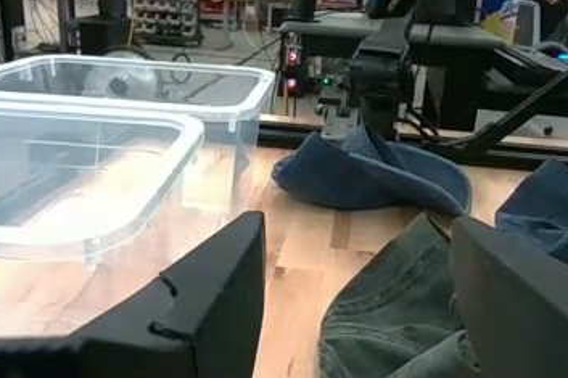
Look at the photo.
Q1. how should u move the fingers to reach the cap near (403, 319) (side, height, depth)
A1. Right: 0.048 m / down: 0.182 m / forward: 0.203 m

